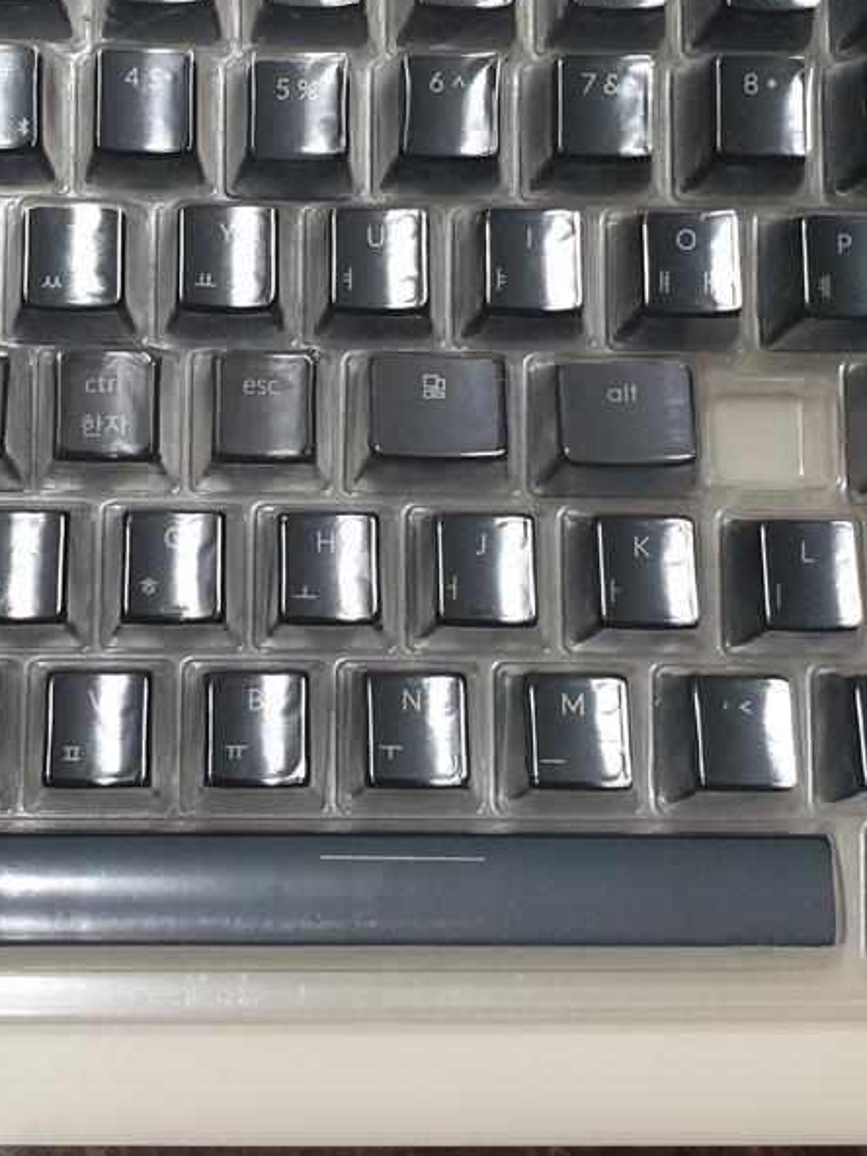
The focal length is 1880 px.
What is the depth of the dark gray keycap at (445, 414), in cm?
25.6
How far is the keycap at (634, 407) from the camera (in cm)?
25.8
